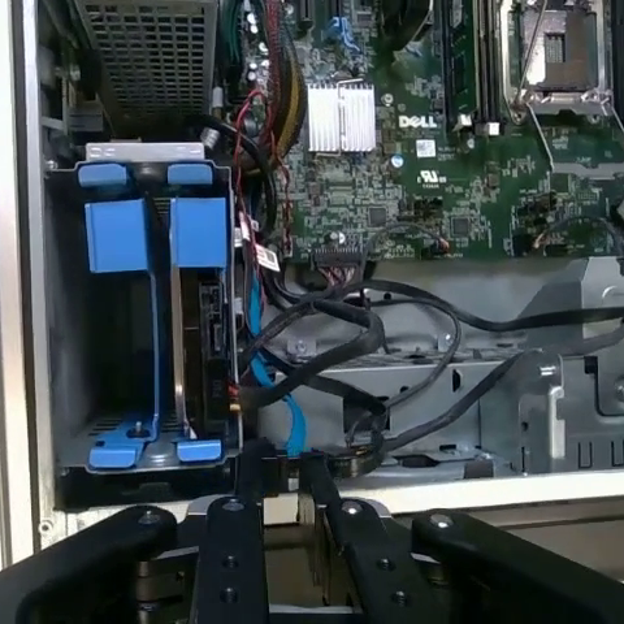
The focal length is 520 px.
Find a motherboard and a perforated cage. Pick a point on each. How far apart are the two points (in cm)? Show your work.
Motherboard: at (472, 168), depth ≈ 35.0 cm
Perforated cage: at (155, 46), depth ≈ 21.9 cm
Gap in the image plane ≈ 19.6 cm
Depth gap = 35.0 − 21.9 = 13.1 cm
Straight-line distance = √(gap in the image plane² + depth gap²) = √(19.6² + 13.1²) = 23.6 cm
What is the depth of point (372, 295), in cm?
35.2
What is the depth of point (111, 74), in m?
0.242
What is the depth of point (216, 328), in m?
0.193
